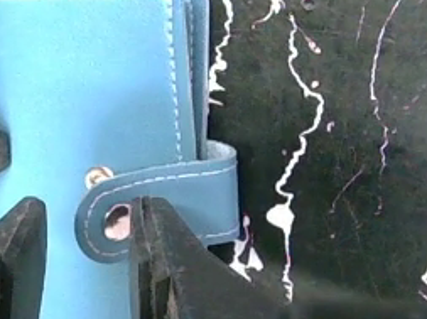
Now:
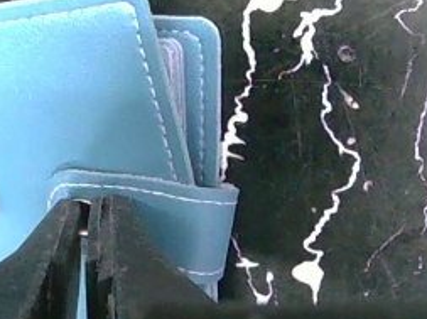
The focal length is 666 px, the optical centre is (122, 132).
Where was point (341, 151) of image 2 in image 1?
[307, 93]
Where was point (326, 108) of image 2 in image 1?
[293, 54]
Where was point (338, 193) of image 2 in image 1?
[305, 135]
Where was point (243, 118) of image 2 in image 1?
[223, 66]
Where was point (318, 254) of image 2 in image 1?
[288, 196]
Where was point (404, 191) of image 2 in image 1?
[362, 131]
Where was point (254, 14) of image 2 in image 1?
out of view
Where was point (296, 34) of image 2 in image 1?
out of view
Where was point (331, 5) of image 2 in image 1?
out of view
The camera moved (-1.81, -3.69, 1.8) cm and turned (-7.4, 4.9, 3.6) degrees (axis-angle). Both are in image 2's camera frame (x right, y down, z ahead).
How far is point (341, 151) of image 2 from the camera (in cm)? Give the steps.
Same point in image 1: (307, 93)
Lens distortion: small
Without the rotation = (307, 93) rotated by (7.4, -4.9, -3.6) degrees = (244, -3)
Parallax in y = -3 - 151 = -154 px
Pixels from centre = -3 - 132 = -135 px
Depth = (focal length · move down - pixels from centre · move ahead) / parallax = (666 · (-3.69) - (-135) · 1.8) / (-154) = (-2457.54 - (-243)) / (-154) = -2214.54 / (-154) = 14.4 cm
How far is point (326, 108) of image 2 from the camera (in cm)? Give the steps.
Same point in image 1: (293, 54)
Lens distortion: small
Without the rotation = (293, 54) rotated by (7.4, -4.9, -3.6) degrees = (229, -42)
Parallax in y = -42 - 108 = -150 px
Pixels from centre = -42 - 132 = -174 px
Depth = (focal length · move down - pixels from centre · move ahead) / parallax = (666 · (-3.69) - (-174) · 1.8) / (-150) = (-2457.54 - (-313.2)) / (-150) = -2144.34 / (-150) = 14.3 cm
